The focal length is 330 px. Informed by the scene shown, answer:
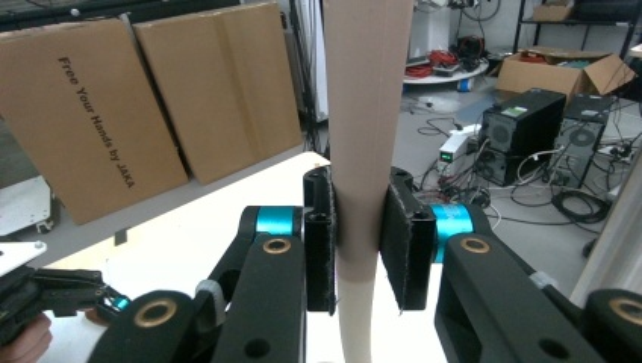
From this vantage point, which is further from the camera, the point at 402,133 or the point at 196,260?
the point at 402,133

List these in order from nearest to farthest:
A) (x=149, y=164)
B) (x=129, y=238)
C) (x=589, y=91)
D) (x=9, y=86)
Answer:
(x=129, y=238) → (x=9, y=86) → (x=149, y=164) → (x=589, y=91)

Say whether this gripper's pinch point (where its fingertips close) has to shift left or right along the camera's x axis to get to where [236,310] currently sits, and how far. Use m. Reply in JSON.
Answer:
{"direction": "left", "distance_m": 0.022}

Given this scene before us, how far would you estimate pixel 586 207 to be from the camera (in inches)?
54.76

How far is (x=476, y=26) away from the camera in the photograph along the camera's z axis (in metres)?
3.06

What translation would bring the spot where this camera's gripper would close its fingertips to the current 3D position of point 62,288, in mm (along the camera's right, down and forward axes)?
(-262, 99, 207)

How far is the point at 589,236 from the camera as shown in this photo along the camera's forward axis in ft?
4.18

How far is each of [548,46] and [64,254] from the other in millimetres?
3642

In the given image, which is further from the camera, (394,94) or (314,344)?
(314,344)

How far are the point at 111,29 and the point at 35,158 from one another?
70.9 centimetres

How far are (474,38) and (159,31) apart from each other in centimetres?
260.5

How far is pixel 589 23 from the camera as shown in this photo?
230.8 cm

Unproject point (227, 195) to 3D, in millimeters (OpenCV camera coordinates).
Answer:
(-190, 31, 669)

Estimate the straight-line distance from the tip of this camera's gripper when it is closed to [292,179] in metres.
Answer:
0.58

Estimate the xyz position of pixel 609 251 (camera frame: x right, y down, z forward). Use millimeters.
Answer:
(97, 24, 110)

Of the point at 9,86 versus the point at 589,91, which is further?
the point at 589,91

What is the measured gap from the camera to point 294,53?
2.08m

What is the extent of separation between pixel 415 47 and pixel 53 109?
2.69 meters

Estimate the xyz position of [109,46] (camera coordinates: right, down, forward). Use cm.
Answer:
(-100.9, -64.2, 155.5)

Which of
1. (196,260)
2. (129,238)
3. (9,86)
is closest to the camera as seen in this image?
(196,260)

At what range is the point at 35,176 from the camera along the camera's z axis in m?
2.27

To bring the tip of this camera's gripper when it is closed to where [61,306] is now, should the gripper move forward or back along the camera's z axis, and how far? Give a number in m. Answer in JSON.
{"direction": "forward", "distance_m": 0.200}

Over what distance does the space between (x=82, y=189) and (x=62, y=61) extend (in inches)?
25.19

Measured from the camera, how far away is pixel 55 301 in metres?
0.31

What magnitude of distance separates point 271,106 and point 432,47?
65.89 inches

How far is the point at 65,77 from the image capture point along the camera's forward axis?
1502 millimetres

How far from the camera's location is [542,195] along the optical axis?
150.8 centimetres
